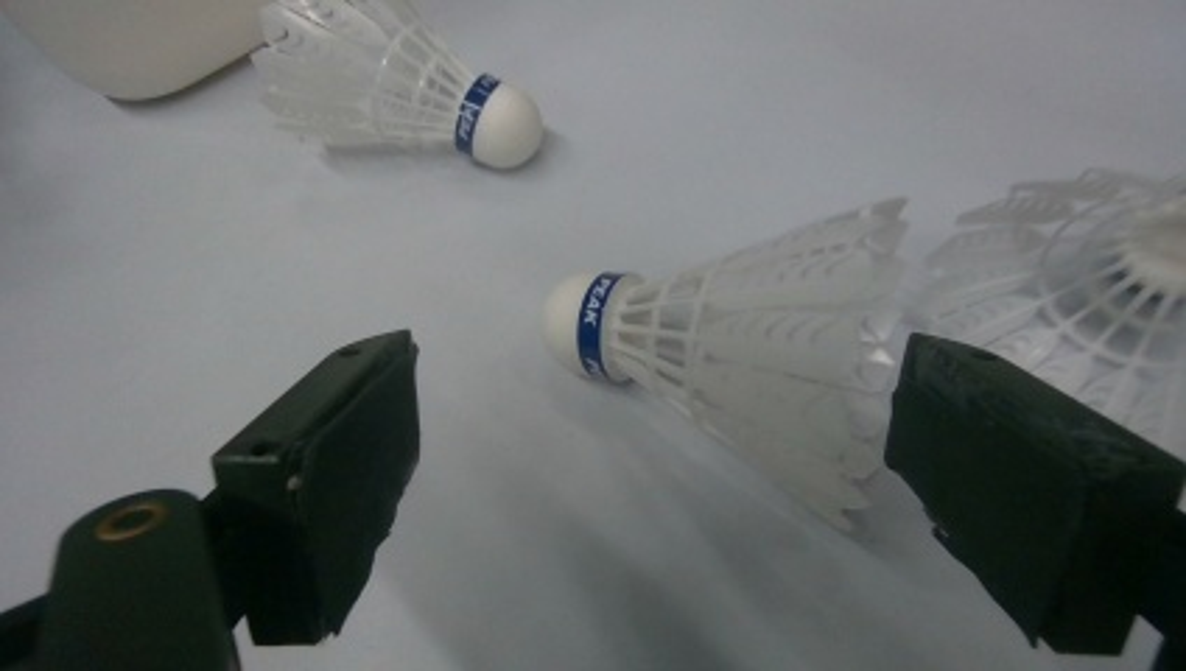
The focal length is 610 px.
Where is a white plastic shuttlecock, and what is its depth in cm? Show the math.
Location: (367, 79)
Edge pixels: (253, 56), (527, 95)
Size in the image = sqrt((527 - 253)^2 + (95 - 56)^2) = 277 px
True size ≈ 8.2 cm
Distance = focal length * true size / size in the image = 610 * 8.2 / 277 = 18.1 cm
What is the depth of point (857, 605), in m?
0.12
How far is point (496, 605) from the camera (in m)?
0.13
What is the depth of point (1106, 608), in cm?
6.4
